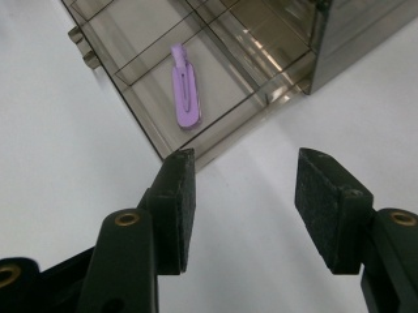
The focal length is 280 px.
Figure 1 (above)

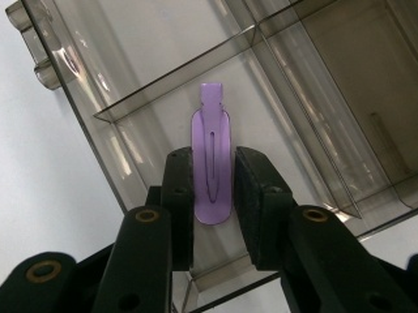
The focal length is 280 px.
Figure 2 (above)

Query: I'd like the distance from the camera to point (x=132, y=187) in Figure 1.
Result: Roughly 180 millimeters
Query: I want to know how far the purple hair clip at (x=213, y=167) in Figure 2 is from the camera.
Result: Roughly 91 millimeters
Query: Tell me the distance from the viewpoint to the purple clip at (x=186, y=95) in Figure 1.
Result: Roughly 178 millimeters
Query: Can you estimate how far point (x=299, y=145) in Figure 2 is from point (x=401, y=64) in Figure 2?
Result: Roughly 49 millimeters
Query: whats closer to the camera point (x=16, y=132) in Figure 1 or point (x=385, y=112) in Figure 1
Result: Point (x=385, y=112) in Figure 1
